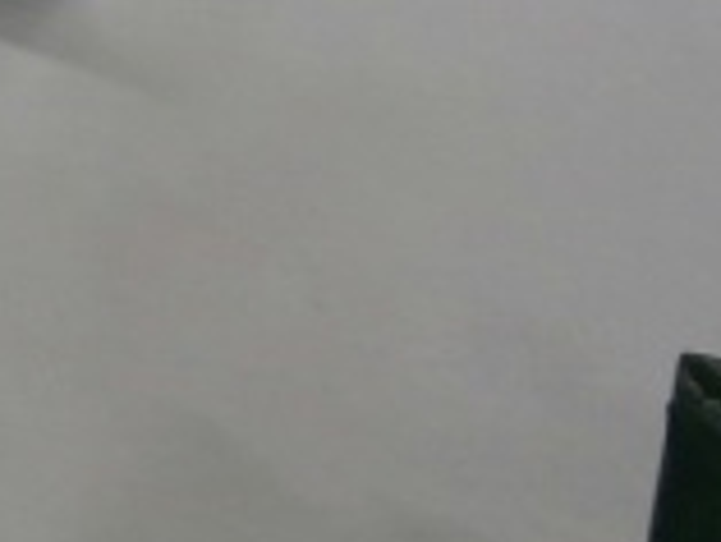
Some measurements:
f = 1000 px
From where this photo was taken, how far away is point [163, 6], in cm? No need to be exact. Spell it out.
eighteen centimetres
What's the depth of point [369, 181] in this frame, in cm? No need to be exact. Spell it out.
sixteen centimetres
Let me know the depth of point [557, 25]. Report lengths in cm. No need to be exact. Spell it out.
nineteen centimetres
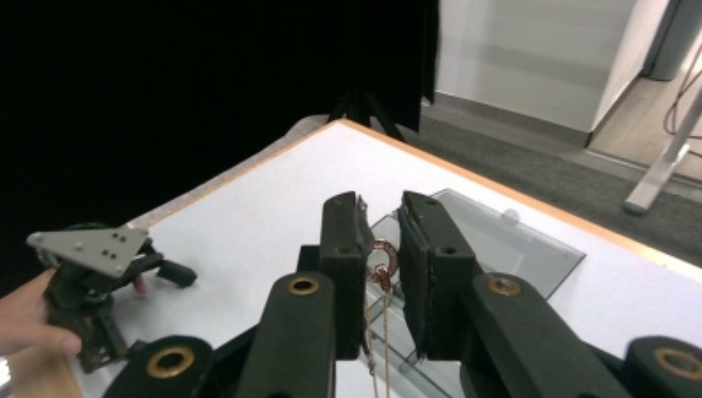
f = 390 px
From where this photo was taken, how far away is point [368, 184], in cm? No need to be exact. Spell it out.
fifty-seven centimetres
What's the depth of point [46, 80] in this frame, in cm? No need to be exact. Spell it out.
ninety-one centimetres
Let me know the depth of point [630, 183]. Report lengths in cm. No need to be exact. Spell it out.
one hundred forty-seven centimetres
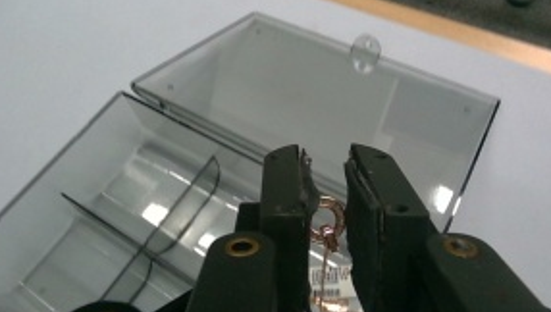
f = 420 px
From where this photo was taken, how far away is the open box @ [58, 245], in cm? No need to be exact. Spell it out.
twenty-four centimetres
What's the depth of point [54, 14] in this frame, in cm? No need to be exact. Spell it out.
thirty-six centimetres
Let me know the depth of point [103, 255]. Report lengths in cm. No need to be exact. Spell it out.
twenty-three centimetres
